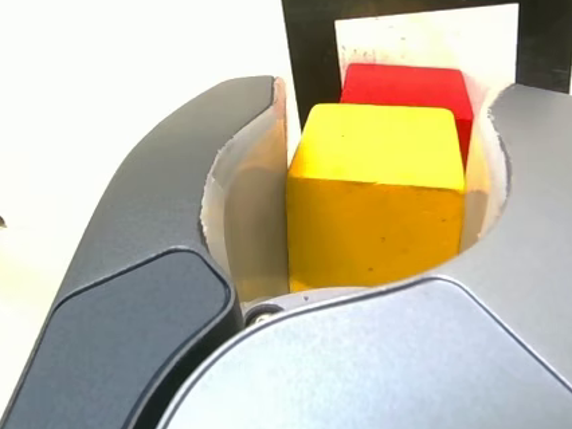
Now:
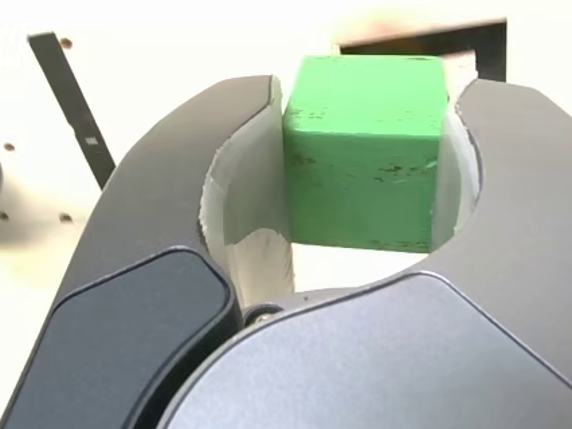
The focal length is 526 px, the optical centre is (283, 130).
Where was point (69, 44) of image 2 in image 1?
out of view
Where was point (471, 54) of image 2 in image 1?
[511, 4]
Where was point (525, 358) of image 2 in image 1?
on the gripper
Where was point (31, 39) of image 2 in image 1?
out of view
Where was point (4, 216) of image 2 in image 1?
out of view
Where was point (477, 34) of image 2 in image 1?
out of view
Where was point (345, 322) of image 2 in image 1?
on the gripper
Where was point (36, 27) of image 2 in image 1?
out of view
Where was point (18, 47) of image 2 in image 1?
out of view
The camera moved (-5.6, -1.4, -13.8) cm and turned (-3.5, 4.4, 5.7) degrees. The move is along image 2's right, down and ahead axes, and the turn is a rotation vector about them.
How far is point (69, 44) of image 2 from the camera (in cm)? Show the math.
Match in image 1: out of view, so can't triangulate
Depth by eye ≈ 32.8 cm
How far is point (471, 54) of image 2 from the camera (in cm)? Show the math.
Match in image 1: (511, 4)
Lens distortion: small
Without the rotation = (511, 4) rotated by (3.5, -4.4, -5.7) degrees = (453, -46)
Parallax in y = -46 - 54 = -100 px
Pixels from centre = -46 - 130 = -176 px
Depth = (focal length * move down - pixels from centre * move ahead) / parallax = (526 * (-1.4) - (-176) * (-13.8)) / (-100) = (-736.4 - 2428.8) / (-100) = -3165.2 / (-100) = 31.7 cm
